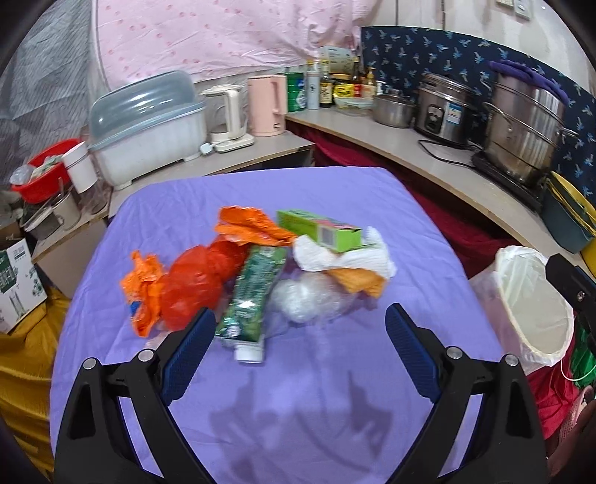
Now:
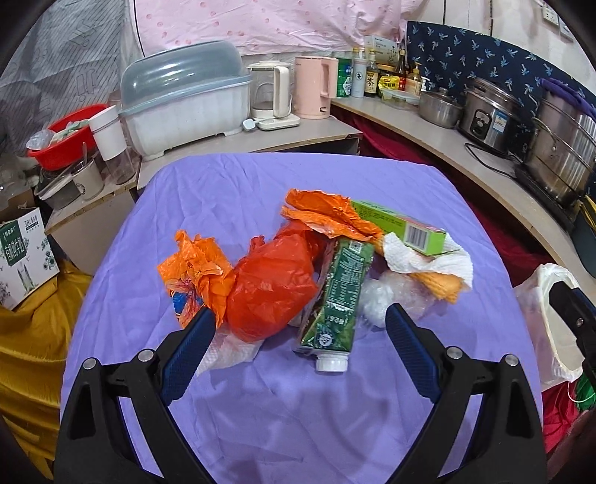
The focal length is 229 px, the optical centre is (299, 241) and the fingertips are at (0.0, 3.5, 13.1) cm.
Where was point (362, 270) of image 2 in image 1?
[271, 271]
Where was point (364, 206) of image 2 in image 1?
[288, 214]
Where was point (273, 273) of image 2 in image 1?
[182, 276]
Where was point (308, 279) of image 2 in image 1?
[205, 278]
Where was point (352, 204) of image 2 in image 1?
[277, 214]
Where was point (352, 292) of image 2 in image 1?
[259, 290]
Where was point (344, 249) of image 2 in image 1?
[255, 254]
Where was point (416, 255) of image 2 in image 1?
[330, 254]
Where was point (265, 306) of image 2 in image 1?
[179, 303]
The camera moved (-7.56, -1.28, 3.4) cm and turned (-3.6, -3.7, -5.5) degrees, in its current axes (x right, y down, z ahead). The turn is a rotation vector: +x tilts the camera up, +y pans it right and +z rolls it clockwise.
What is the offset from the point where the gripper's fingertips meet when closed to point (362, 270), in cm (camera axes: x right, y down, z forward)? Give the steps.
In image 1: (271, 271)
Lens distortion: small
With the camera's turn undone = (271, 271) rotated by (3.6, 3.7, 5.5) degrees = (284, 254)
Disparity in x = 284 - 362 = -78 px
Pixels from centre = 284 - 299 = -15 px
Depth = (focal length * move right - pixels from centre * move ahead) / disparity = (229 * (-7.56) - (-15) * 3.4) / (-78) = (-1731.24 - (-51)) / (-78) = -1680.24 / (-78) = 21.5 cm
Right of the camera: about 6.1 cm
Down from the camera: about 2.8 cm
From the fingertips = (right, down, depth) - fingertips = (6.1, 2.8, 21.5) - (0.0, 3.5, 13.1) = (6.1, -0.7, 8.4) cm
Would closing now pinch that exact spot? no
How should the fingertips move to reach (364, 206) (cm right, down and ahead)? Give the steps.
In image 1: (288, 214)
Lens distortion: small
With the camera's turn undone = (288, 214) rotated by (3.6, 3.7, 5.5) degrees = (306, 199)
Disparity in x = 306 - 364 = -58 px
Pixels from centre = 306 - 299 = 7 px
Depth = (focal length * move right - pixels from centre * move ahead) / disparity = (229 * (-7.56) - 7 * 3.4) / (-58) = (-1731.24 - 23.8) / (-58) = -1755.04 / (-58) = 30.3 cm
Right of the camera: about 8.9 cm
Down from the camera: about -4.8 cm
From the fingertips = (right, down, depth) - fingertips = (8.9, -4.8, 30.3) - (0.0, 3.5, 13.1) = (8.9, -8.3, 17.2) cm
Would closing now pinch that exact spot? no
